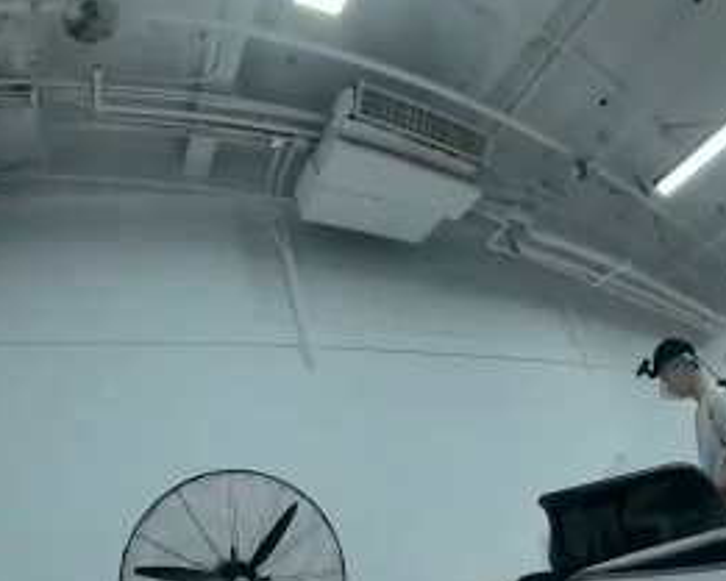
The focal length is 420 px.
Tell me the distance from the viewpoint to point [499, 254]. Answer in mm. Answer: About 3897 millimeters.
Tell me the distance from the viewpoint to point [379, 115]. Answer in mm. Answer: About 2226 millimeters.
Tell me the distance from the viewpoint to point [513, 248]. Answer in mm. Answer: About 3244 millimeters.
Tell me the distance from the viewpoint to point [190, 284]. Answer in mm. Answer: About 2158 millimeters.
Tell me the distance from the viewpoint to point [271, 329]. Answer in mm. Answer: About 2246 millimeters.
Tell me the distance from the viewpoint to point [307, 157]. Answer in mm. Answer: About 2627 millimeters.
